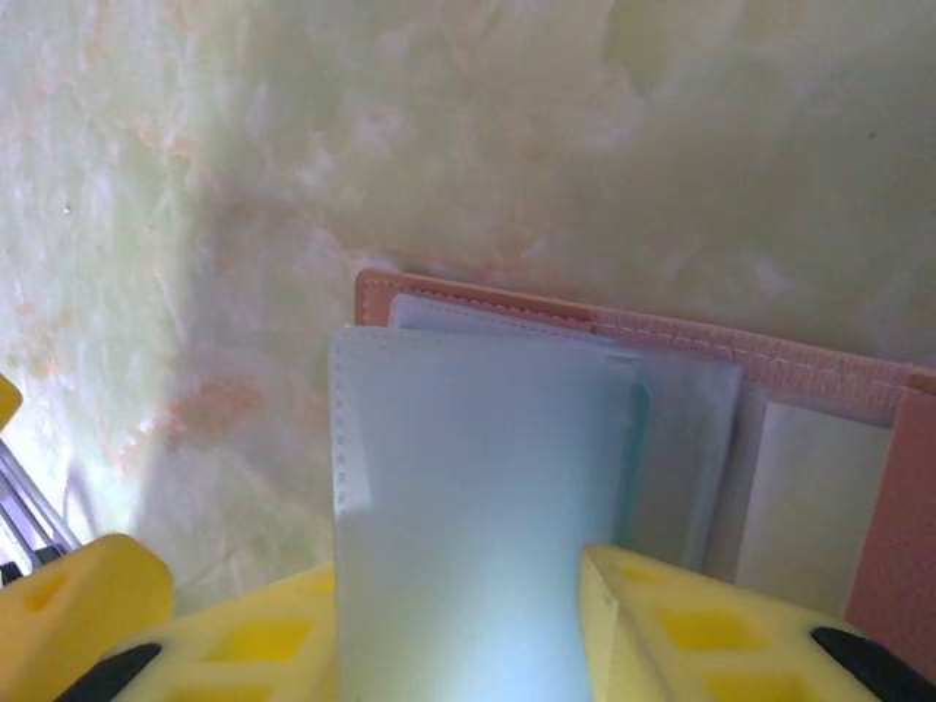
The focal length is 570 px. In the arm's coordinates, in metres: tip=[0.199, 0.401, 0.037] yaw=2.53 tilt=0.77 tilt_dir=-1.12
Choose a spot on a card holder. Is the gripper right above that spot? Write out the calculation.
Card holder: pixel (818, 366)
Where the gripper would land: (482, 574)
Error right in the picture ≈ 0.043 m
Error up in the picture ≈ 0.034 m
Picture right, in the arm's axes = (cos(yaw), sin(yaw)) = (cos(2.53), sin(2.53)) = (-0.819, 0.574)
Picture up, in the arm's axes = (-sin(yaw), cos(yaw)) = (-0.574, -0.819)
Move = error right × picture right + error up × picture up = 0.043 × (-0.819, 0.574) + 0.034 × (-0.574, -0.819) = (-0.055, -0.003) m
Goal = tip + move = (0.199, 0.401) + (-0.055, -0.003) = (0.144, 0.398) m
Length of the move = √((-0.055)² + (-0.003)²) = 0.055 m
Lined up (within 0.02 m)? 0.055 ≥ 0.02, so no
